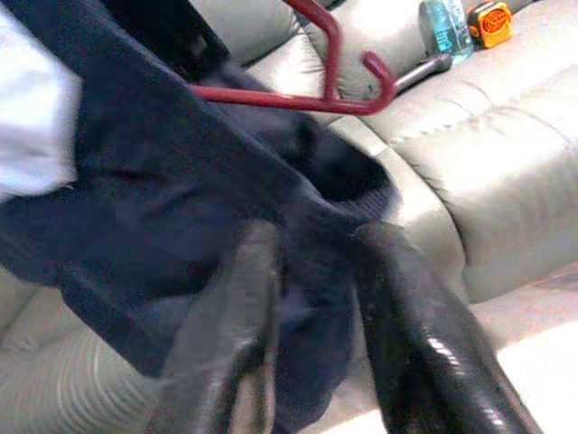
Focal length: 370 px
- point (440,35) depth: 94 cm
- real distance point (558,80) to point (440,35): 37 cm
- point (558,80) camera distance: 66 cm
